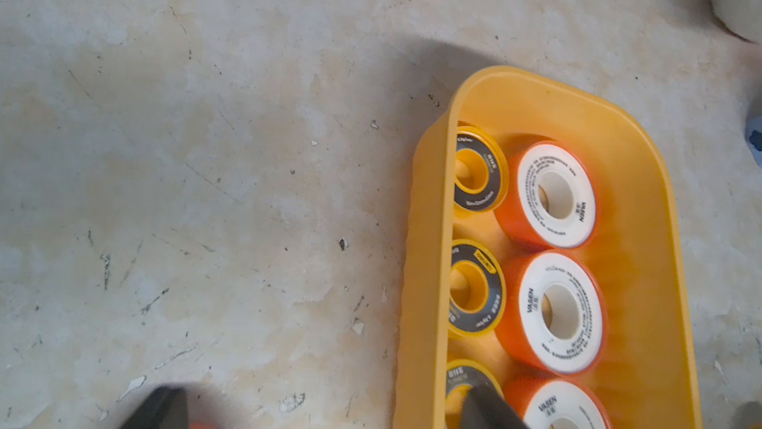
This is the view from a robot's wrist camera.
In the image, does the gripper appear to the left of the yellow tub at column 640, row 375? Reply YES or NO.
YES
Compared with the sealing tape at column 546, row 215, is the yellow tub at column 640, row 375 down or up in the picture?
Down
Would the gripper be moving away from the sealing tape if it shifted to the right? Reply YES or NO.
NO
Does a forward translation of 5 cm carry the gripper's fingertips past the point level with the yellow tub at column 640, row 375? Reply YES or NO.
NO
